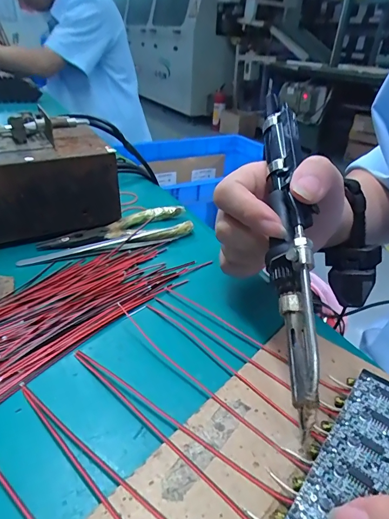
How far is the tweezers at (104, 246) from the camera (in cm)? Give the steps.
Edges: (16, 264), (192, 228)
Actual size across the line of sight ≈ 14.8 cm
Size in the image = √((192 - 16)² + (264 - 228)²) = 180 px
Focal length ≈ 350 px
Depth = focal length · actual size / size in the image = 350 · 14.8 / 180 = 28.8 cm
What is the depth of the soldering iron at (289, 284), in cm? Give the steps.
Edges: (294, 114), (303, 445)
Actual size across the line of sight ≈ 17.3 cm
Size in the image = √((303 - 294)² + (445 - 114)²) = 331 px
Depth = focal length · actual size / size in the image = 350 · 17.3 / 331 = 18.3 cm
